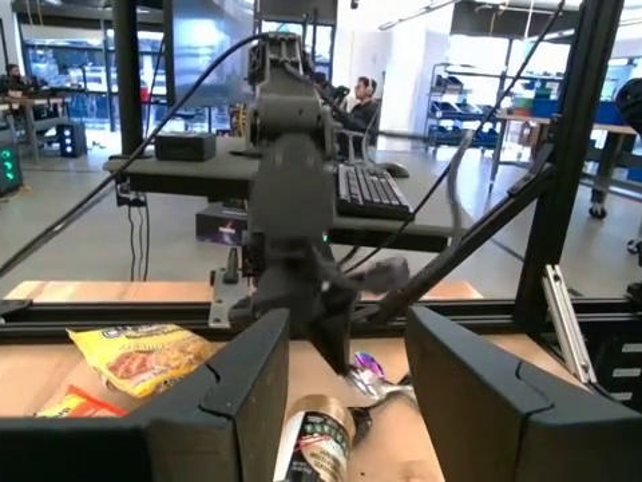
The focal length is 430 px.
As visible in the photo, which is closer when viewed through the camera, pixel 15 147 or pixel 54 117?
pixel 15 147

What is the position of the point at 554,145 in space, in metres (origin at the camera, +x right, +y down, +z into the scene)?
(0.285, -0.117, 0.538)

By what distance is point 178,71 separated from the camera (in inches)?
30.97

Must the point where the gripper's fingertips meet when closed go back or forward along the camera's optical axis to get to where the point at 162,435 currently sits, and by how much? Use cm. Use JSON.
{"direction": "back", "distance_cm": 7.4}

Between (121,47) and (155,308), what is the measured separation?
0.596 meters

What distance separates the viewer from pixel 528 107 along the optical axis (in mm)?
4286

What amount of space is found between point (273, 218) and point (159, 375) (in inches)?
7.36

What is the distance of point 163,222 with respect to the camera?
11.427 feet

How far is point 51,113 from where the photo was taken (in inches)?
187.18

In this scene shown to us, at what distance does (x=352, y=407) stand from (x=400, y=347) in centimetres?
15.0

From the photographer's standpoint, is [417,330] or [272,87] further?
[272,87]

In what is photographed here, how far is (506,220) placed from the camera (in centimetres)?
55.2

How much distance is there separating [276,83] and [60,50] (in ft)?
17.610

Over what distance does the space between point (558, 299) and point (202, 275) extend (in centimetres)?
231.3

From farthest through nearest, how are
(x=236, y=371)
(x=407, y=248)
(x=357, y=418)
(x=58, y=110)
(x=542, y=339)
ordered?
1. (x=58, y=110)
2. (x=407, y=248)
3. (x=542, y=339)
4. (x=357, y=418)
5. (x=236, y=371)

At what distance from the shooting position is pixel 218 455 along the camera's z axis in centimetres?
5.0

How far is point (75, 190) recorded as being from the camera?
425.5cm

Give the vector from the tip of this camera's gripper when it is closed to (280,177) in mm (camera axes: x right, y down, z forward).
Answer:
(-36, -67, 210)

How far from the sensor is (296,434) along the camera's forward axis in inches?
13.03

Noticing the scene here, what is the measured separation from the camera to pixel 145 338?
43.4 centimetres

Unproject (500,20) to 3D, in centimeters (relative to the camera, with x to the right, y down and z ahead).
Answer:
(192.1, -235.5, 470.0)

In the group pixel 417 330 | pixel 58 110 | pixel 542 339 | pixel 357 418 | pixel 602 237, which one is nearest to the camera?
pixel 417 330

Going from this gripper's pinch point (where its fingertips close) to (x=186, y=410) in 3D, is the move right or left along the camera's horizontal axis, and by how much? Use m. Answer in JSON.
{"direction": "left", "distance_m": 0.024}

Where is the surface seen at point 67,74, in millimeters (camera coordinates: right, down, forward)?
(-2809, -1845, 4671)

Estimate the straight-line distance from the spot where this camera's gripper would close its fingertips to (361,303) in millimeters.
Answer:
530

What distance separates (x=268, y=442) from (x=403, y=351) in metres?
0.495

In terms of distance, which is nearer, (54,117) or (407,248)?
(407,248)
